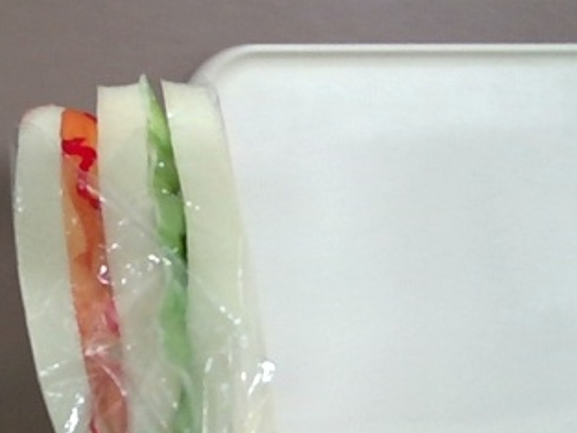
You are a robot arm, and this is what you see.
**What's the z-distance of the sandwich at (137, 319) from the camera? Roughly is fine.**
I'd estimate 5 inches.

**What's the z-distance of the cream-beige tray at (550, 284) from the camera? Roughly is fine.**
I'd estimate 15 inches.

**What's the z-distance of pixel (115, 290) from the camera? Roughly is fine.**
I'd estimate 5 inches.

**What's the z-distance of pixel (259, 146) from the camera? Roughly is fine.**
I'd estimate 13 inches.

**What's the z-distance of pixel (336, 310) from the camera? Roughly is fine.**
I'd estimate 14 inches.

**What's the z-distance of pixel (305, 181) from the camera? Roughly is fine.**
I'd estimate 14 inches.

